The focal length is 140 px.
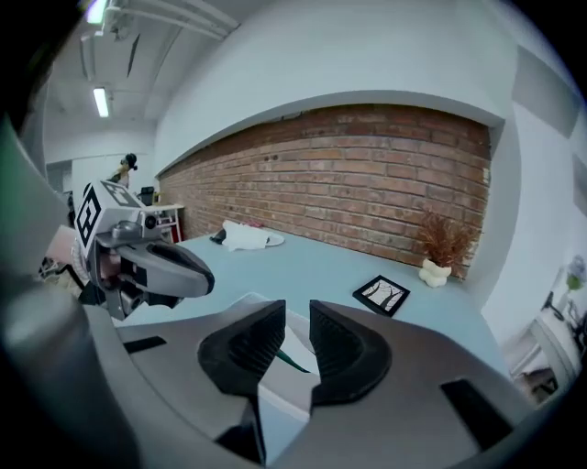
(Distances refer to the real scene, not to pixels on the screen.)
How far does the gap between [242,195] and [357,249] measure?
851mm

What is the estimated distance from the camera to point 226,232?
614 mm

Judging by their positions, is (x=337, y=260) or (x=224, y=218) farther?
(x=224, y=218)

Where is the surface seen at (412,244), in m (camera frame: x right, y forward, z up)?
(0.499, 0.492, -0.043)

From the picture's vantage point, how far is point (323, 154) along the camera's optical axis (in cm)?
61.2

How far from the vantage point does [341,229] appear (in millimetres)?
652

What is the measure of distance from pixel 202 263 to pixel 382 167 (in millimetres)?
672

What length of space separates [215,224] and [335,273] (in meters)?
1.293

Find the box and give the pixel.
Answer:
[282,389]

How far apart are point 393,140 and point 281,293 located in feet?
2.328

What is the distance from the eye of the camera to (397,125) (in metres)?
0.412

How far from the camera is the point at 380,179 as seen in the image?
513 millimetres

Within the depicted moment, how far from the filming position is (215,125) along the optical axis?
792 millimetres

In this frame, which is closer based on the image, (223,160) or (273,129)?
(273,129)

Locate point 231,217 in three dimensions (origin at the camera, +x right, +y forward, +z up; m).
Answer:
(-0.543, 1.104, 0.141)

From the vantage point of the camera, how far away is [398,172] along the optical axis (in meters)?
0.467

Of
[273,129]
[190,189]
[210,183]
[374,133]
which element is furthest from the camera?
[190,189]

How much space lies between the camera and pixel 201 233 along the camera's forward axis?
1.542 metres
